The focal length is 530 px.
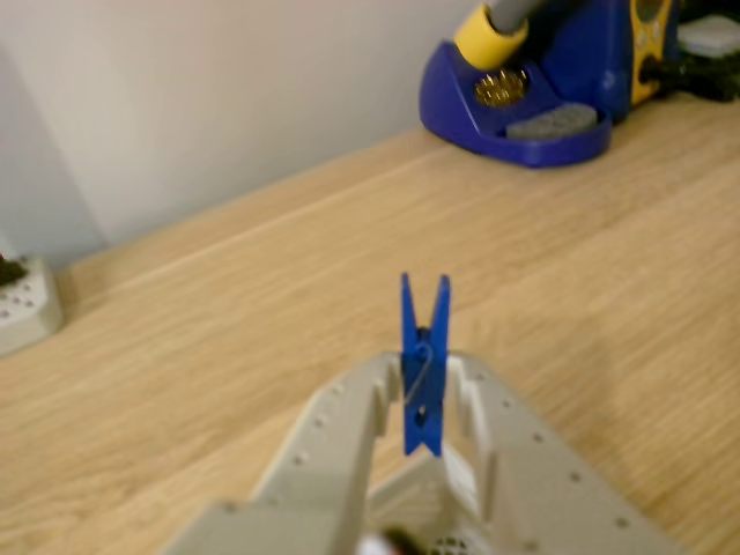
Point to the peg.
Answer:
(424,368)

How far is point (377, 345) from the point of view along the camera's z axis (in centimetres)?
22.9

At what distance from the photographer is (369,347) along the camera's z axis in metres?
0.23

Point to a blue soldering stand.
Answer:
[544, 81]

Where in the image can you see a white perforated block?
(23,305)

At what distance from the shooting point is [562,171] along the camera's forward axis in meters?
0.32

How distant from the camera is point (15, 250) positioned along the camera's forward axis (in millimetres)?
340
